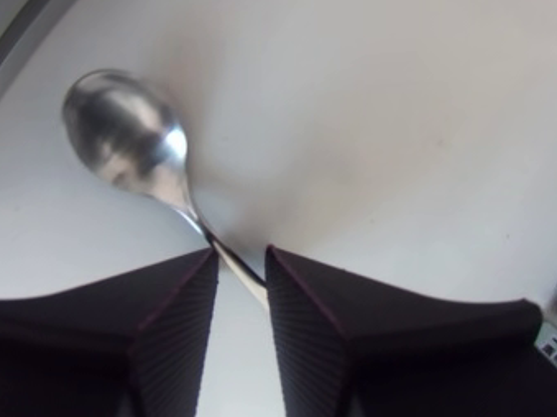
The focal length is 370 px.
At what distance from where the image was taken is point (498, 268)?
0.481 ft

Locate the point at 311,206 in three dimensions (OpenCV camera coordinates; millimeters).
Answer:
(10, -1, 117)

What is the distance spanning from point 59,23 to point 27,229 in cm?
6.7

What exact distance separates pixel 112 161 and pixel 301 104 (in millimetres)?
55

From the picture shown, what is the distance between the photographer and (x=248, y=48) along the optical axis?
97 mm

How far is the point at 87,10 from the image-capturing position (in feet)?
0.28

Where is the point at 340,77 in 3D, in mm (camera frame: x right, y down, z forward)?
(19, -38, 105)

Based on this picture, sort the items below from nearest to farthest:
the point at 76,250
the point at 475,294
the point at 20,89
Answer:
the point at 20,89 → the point at 76,250 → the point at 475,294

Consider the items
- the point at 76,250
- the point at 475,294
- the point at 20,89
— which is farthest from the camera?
the point at 475,294

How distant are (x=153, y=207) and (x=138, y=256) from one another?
0.02m

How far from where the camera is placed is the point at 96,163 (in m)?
0.09

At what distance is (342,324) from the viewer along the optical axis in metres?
0.05

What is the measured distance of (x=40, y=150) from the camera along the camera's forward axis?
0.10 m

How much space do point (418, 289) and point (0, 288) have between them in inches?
6.25

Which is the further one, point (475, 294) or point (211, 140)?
point (475, 294)

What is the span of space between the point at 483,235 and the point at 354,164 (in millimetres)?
70

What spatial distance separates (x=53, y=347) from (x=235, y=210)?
79 mm

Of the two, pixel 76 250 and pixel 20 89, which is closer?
pixel 20 89

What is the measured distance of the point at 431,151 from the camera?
0.390 feet

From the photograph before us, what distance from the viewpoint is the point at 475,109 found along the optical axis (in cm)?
11.7

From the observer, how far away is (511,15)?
4.22 inches

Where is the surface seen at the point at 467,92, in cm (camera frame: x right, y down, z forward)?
(6.7, -3.8, 11.4)

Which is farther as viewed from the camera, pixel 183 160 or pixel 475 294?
pixel 475 294
